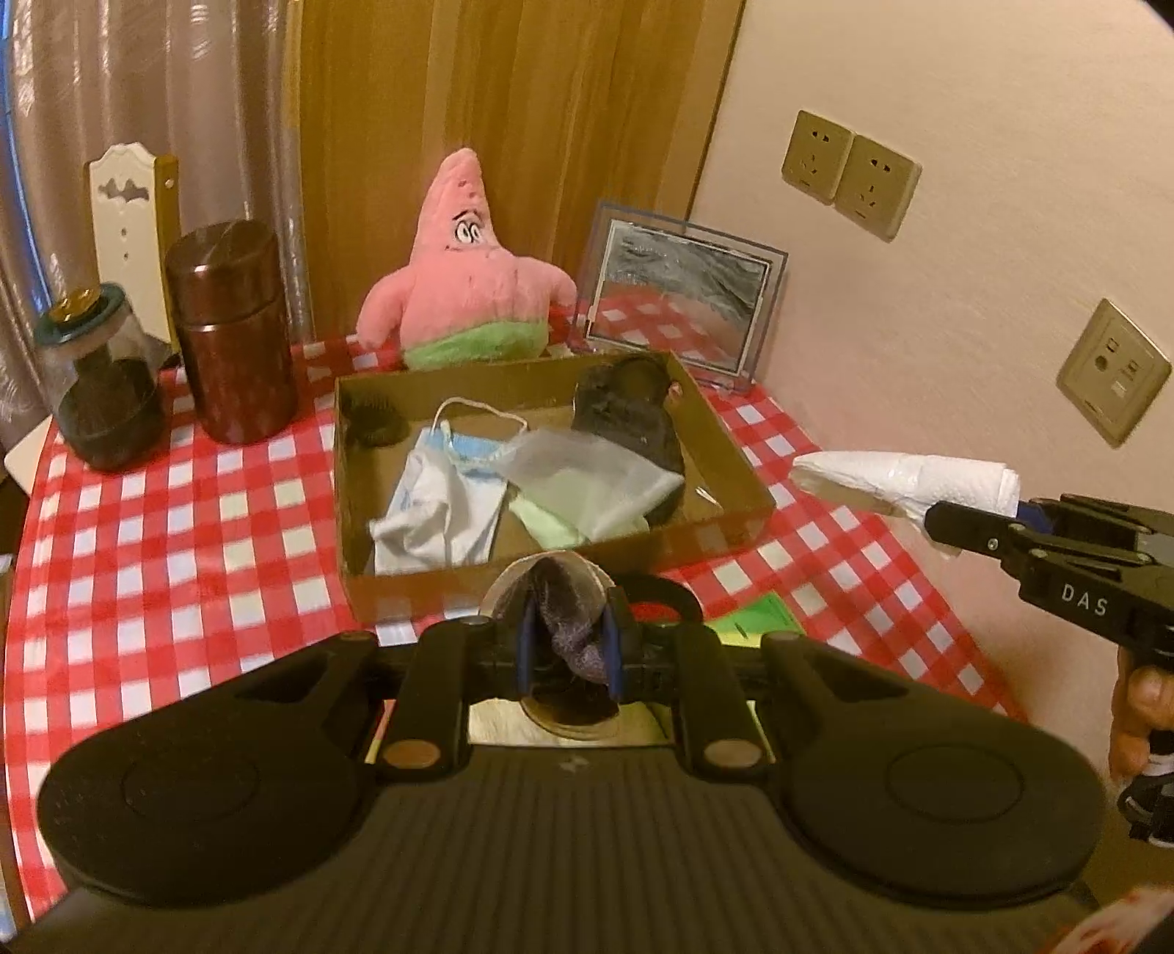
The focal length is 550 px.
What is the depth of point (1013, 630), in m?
0.388
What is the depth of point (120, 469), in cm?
41.4
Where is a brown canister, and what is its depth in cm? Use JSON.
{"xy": [221, 269], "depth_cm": 35.4}
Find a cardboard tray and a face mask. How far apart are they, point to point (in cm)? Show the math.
Cardboard tray: pixel (532, 389), depth ≈ 54.5 cm
Face mask: pixel (446, 501), depth ≈ 40.3 cm
Difference across the image ≈ 11.7 cm
Depth difference = 54.5 - 40.3 = 14.2 cm
Total distance = √(difference across the image² + depth difference²) = √(11.7² + 14.2²) = 18.4 cm
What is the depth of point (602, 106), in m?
0.549
